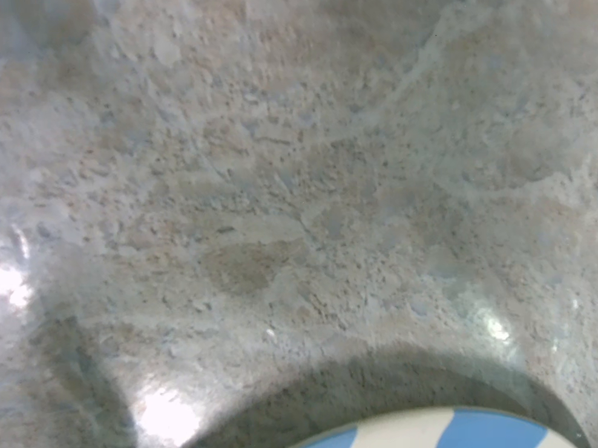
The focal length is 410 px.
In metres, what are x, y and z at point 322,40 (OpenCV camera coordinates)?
(0.005, -0.037, 0.090)

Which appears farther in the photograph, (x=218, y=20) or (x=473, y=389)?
(x=473, y=389)

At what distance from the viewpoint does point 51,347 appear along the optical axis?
9.1cm

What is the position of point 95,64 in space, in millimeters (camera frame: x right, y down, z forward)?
(-39, -29, 83)

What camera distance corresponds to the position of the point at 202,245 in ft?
0.308

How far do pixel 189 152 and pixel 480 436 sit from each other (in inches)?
4.49

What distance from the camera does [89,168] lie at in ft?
0.282

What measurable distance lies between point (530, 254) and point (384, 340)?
50 millimetres

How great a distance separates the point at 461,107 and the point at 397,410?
0.266 feet

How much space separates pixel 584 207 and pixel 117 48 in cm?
12.7

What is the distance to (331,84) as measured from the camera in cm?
9.3

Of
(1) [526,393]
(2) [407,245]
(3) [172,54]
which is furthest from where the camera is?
(1) [526,393]

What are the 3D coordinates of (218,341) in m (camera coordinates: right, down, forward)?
(-0.019, 0.027, 0.099)

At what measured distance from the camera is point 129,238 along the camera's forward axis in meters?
0.090

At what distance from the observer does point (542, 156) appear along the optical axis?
109 millimetres

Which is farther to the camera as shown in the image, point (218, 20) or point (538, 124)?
point (538, 124)

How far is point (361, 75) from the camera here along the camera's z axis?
9.4 centimetres

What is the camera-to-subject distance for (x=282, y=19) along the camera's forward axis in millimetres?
88

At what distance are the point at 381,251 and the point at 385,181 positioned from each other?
17mm

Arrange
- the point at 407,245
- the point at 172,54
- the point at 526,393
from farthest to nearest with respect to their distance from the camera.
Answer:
the point at 526,393 → the point at 407,245 → the point at 172,54

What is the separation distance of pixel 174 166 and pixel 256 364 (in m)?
0.049

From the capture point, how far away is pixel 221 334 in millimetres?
99

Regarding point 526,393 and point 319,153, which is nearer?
point 319,153
